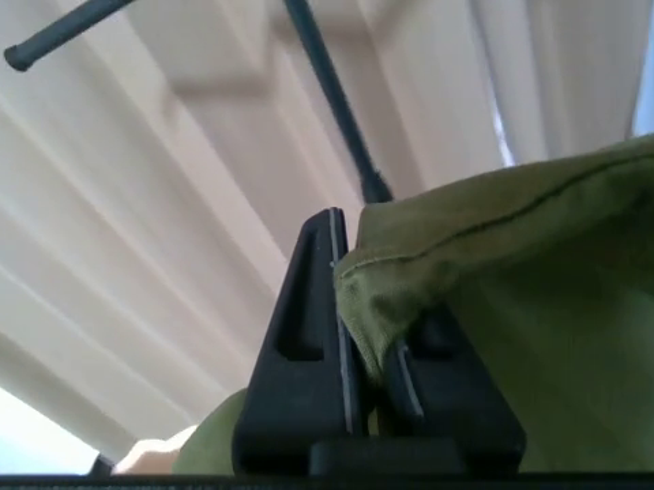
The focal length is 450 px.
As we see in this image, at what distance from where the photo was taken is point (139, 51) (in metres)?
0.606

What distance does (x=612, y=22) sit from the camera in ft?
1.880

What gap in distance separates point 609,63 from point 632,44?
0.037m

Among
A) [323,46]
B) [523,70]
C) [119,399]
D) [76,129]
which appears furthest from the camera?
[119,399]

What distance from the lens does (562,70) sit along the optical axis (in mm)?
652

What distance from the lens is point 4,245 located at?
3.053 feet

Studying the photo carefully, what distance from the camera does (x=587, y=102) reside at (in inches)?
26.21

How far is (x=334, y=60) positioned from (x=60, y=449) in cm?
148.7

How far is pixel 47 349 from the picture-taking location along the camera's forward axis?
1.193 meters

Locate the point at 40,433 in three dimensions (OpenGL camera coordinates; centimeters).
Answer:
(-88.0, -57.9, -135.1)

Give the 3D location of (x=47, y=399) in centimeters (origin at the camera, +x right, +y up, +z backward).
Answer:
(-86.2, -47.7, -135.8)

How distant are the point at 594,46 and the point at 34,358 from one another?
1.454m

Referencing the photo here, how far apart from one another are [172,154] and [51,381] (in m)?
0.956

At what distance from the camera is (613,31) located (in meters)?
0.580

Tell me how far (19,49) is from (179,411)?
119.7cm

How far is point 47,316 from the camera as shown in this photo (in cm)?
109.4

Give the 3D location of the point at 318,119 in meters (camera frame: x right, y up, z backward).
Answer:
(-0.013, 0.184, -0.659)

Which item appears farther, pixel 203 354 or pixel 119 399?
pixel 119 399

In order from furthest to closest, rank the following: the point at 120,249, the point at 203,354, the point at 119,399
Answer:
the point at 119,399 > the point at 203,354 > the point at 120,249

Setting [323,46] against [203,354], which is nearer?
[323,46]

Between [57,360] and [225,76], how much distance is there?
1.011m

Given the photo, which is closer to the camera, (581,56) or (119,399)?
(581,56)

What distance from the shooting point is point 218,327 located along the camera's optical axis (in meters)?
1.062
